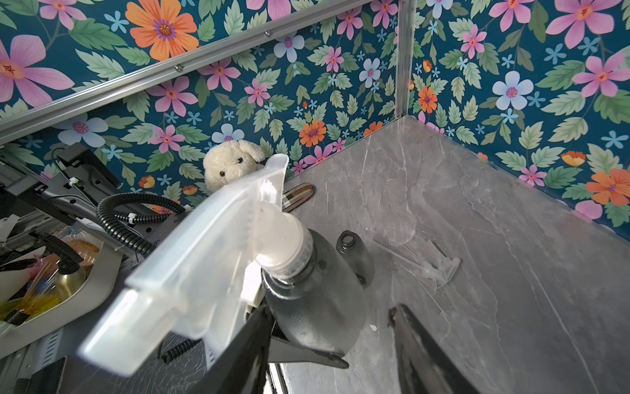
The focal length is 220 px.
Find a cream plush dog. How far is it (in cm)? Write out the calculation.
Pixel: (230, 159)
Endpoints: (204, 173), (259, 146)
Span in the image = sqrt((259 - 204)**2 + (173 - 146)**2) = 61 px
Real span ~ 14.9 cm
Distance from the camera = focal length * real span / span in the image = 220 * 14.9 / 61 = 53.7 cm
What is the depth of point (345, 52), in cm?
66.0
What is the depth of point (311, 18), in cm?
54.4
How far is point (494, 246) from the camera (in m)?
0.491
